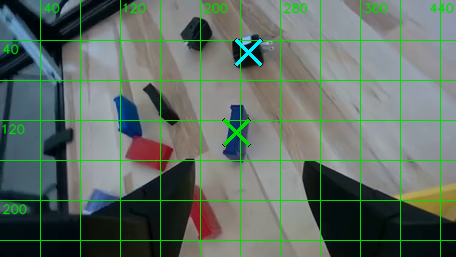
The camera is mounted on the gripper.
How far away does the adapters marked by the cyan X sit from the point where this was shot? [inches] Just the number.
12.3

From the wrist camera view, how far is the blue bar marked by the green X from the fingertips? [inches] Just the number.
6.2

